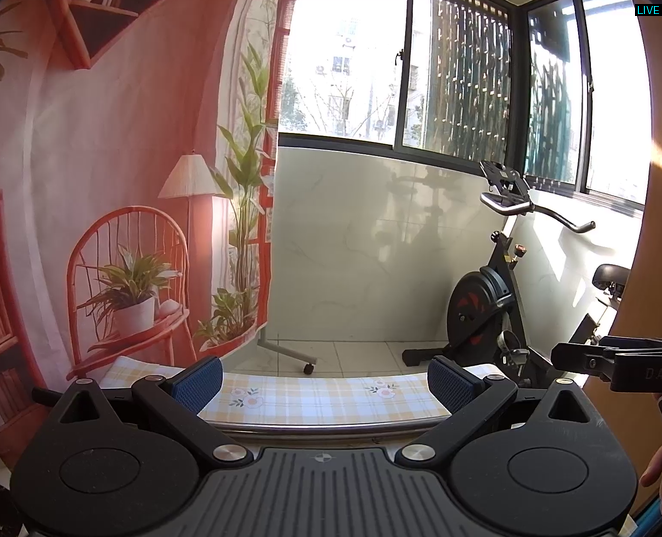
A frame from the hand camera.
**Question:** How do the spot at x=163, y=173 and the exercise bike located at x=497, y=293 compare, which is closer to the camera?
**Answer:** the spot at x=163, y=173

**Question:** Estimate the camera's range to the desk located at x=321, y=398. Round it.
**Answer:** about 23 inches

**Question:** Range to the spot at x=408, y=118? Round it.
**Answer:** about 61 inches

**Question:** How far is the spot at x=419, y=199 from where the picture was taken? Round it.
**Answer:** about 61 inches

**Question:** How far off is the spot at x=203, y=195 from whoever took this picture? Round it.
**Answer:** about 35 inches

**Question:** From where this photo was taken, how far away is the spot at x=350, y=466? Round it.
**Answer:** about 2 inches

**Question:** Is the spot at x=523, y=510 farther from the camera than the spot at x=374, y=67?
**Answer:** no

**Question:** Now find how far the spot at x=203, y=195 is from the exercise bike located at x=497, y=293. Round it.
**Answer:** about 47 inches

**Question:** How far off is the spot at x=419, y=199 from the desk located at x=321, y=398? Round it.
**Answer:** about 48 inches

